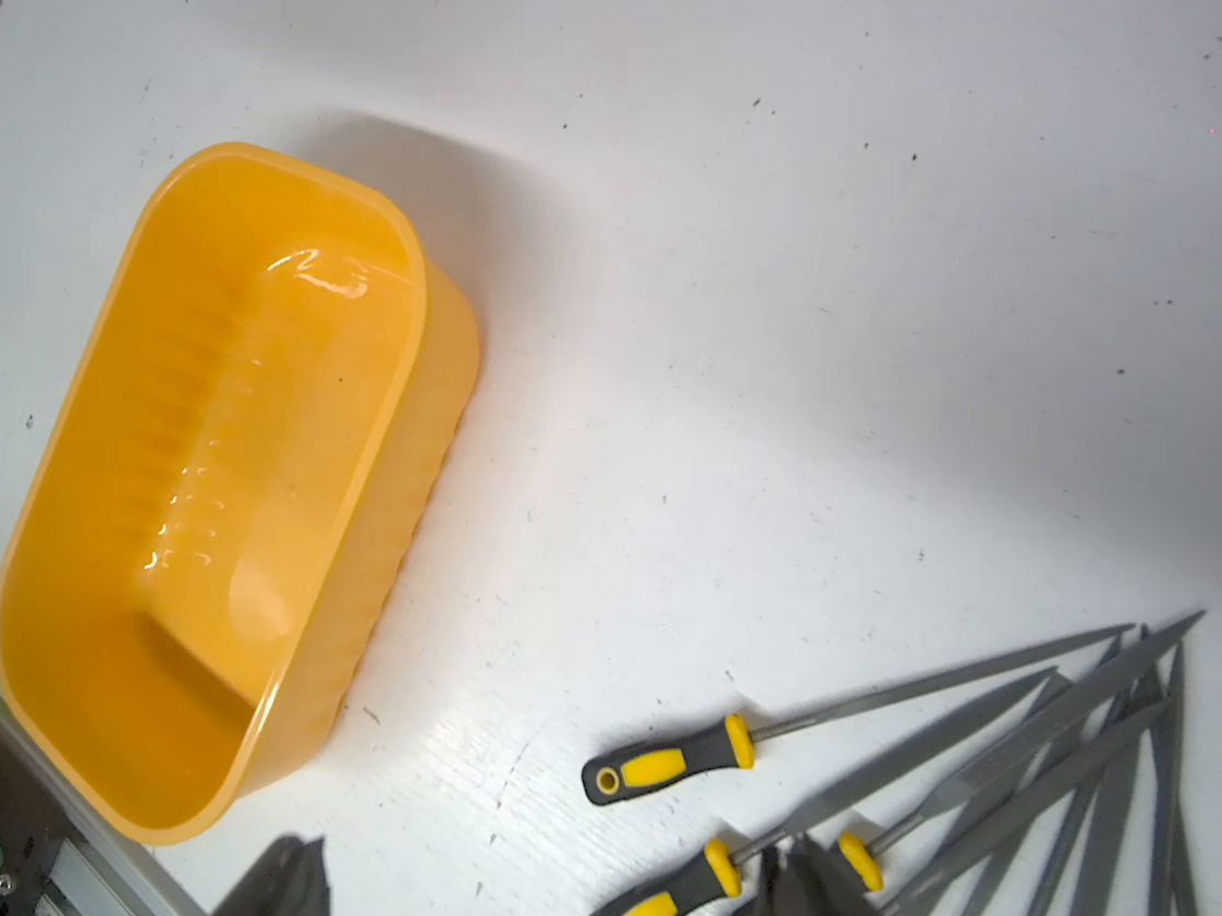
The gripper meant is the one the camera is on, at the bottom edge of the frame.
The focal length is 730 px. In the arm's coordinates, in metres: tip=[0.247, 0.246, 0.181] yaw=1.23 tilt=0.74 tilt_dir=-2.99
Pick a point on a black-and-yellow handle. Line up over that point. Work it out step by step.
Black-and-yellow handle: pixel (644, 767)
Spot straight below the gripper: (734, 704)
Offset right in the image ~ -0.030 m
Offset up in the image ~ -0.020 m
Image right, in the arm's axes = (cos(yaw), sin(yaw)) = (cos(1.23), sin(1.23)) = (0.334, 0.942)
Image up, in the arm's axes = (-sin(yaw), cos(yaw)) = (-0.942, 0.334)
Move = offset right * image right + offset up * image up = -0.030 * (0.334, 0.942) + (-0.020) * (-0.942, 0.334) = (0.009, -0.035) m
Goal = tip + move = (0.247, 0.246) + (0.009, -0.035) = (0.256, 0.211) m
Distance to move = sqrt(0.009**2 + (-0.035)**2) = 0.036 m
Already lined up (within 0.02 m)? 0.036 >= 0.02, so no
